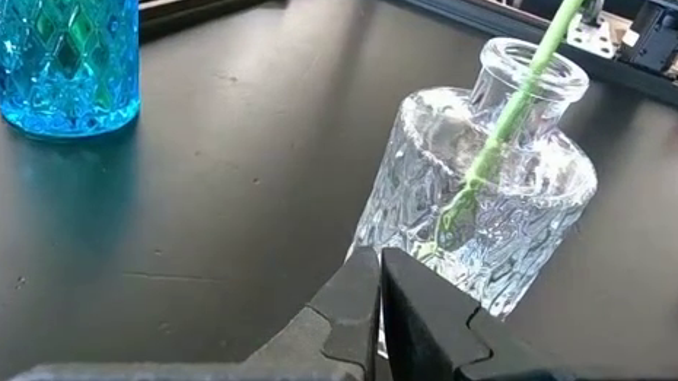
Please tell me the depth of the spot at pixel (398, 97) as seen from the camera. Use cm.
33.9 centimeters or so.
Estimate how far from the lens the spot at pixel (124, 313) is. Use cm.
Roughly 16.0 centimeters.
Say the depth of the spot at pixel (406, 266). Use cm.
Looks like 9.3 centimeters.
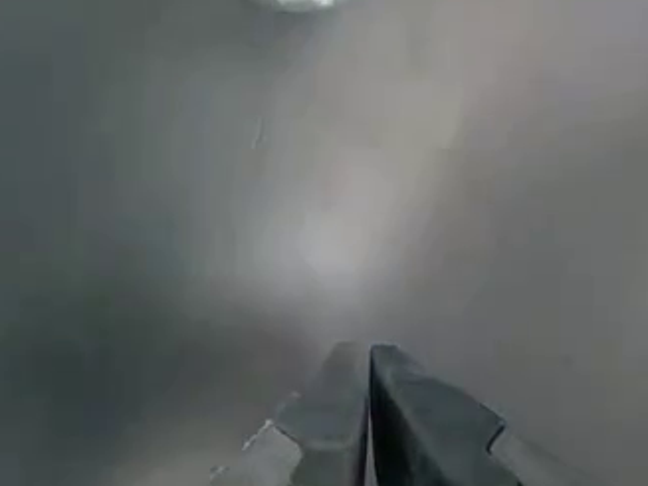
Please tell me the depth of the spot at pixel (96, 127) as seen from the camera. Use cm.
19.6 centimeters or so.
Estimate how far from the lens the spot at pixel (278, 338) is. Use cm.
Roughly 21.0 centimeters.
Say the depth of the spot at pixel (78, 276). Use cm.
Looks like 19.3 centimeters.
